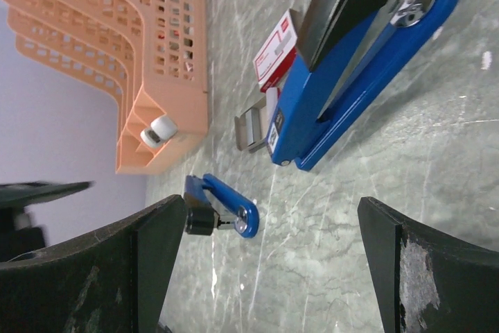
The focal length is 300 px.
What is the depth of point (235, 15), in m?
0.38
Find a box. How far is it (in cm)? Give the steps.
Pixel: (276, 55)
Edges: (258, 83), (299, 22)
Size in pixels = sqrt((299 - 258)**2 + (83 - 22)**2) = 73 px
True size ~ 6.7 cm
Distance from the camera = focal length * true size / size in pixels = 300 * 6.7 / 73 = 27.5 cm
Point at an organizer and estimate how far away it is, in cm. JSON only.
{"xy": [148, 29], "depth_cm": 41.7}
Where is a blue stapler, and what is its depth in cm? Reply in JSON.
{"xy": [207, 220], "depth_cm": 27.7}
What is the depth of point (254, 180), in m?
0.31
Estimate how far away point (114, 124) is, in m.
0.82
